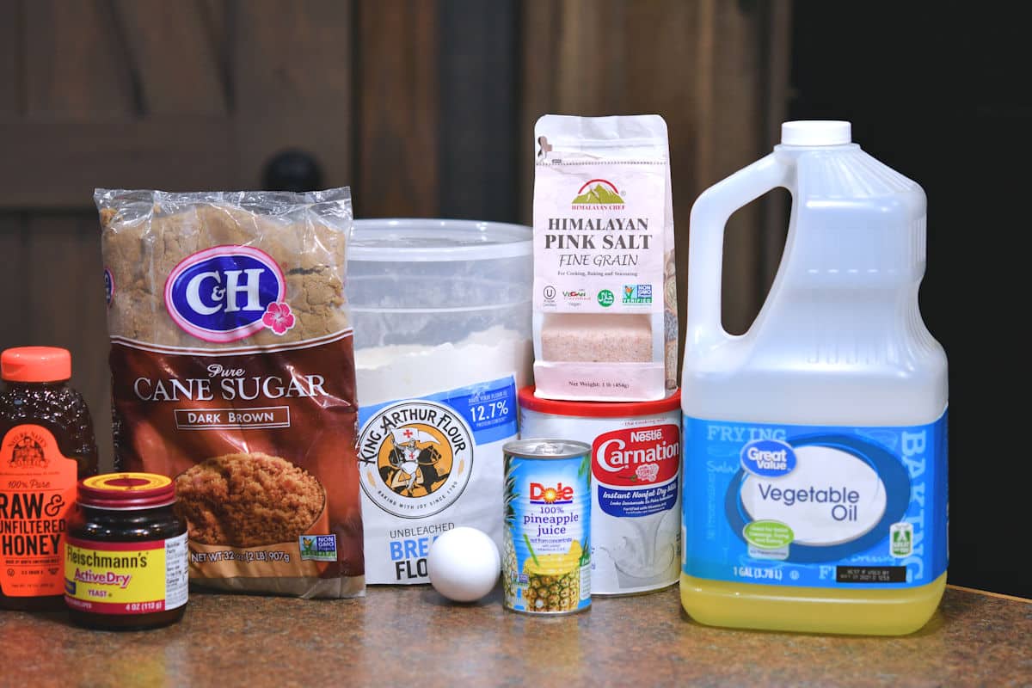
What's the straight distance from the plastic flour container near <435, 379> over to the brown sugar bag near <239, 379>? Use inches. Just the number.
4.8
How wide should I open the fingers to get around the pineapple juice can? Use inches. Just the number.
2.0
Longest side of the plastic flour container near <435, 379> — how long? Use inches. Just the number.
9.0
Estimate the brown sugar bag's real width, not how big it looks in the image. Use inches. Just the number.
5.8
What is the longest dimension of the vegetable oil jug? Use inches. Just the number.
11.6
To pick up the plastic flour container near <435, 379>, how wide is it across? Use inches. Just the number.
4.2
longest dimension the carnation dry milk canister
Use inches. Just the number.
4.7
